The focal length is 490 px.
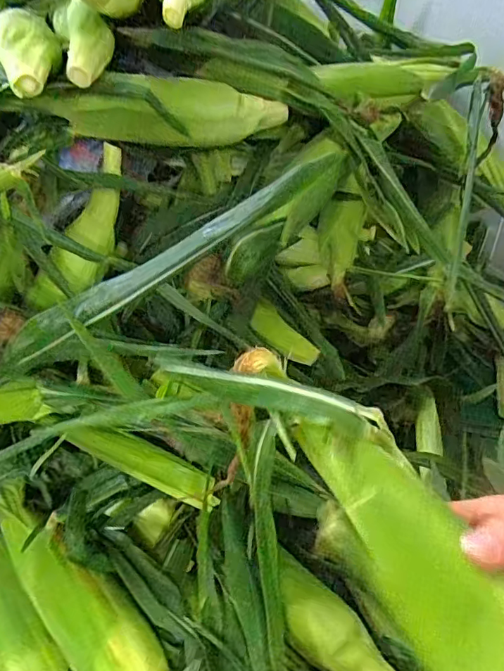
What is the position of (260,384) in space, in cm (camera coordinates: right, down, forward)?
(0.6, 2.9, 29.7)

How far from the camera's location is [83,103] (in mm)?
458

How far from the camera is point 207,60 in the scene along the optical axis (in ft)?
1.751

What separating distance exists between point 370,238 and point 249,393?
385 millimetres

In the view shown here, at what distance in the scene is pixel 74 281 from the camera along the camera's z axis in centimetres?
48.0

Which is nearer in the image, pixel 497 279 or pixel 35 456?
pixel 35 456

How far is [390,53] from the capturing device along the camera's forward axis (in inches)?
22.06

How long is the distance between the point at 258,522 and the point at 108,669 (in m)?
0.177

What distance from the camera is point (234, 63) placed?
1.744ft

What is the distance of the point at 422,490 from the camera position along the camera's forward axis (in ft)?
0.854

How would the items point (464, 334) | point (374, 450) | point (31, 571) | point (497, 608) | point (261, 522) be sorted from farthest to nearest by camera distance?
point (464, 334) > point (31, 571) > point (261, 522) > point (374, 450) > point (497, 608)

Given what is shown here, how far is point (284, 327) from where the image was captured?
1.636 feet

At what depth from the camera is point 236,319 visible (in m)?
0.487

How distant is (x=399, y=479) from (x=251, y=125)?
1.327 ft

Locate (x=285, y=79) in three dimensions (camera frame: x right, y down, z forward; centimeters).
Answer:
(3.8, -28.2, 52.9)

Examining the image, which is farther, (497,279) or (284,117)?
(497,279)

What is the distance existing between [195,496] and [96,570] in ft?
0.319

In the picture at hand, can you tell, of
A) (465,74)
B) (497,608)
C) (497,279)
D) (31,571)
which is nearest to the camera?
(497,608)

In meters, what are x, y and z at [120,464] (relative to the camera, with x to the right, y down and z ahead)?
(-0.111, 0.110, 0.437)

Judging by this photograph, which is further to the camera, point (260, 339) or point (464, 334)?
point (464, 334)

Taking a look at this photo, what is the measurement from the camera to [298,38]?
624 mm

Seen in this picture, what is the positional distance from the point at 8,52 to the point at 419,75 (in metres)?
0.396

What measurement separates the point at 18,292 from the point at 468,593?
46.1 cm
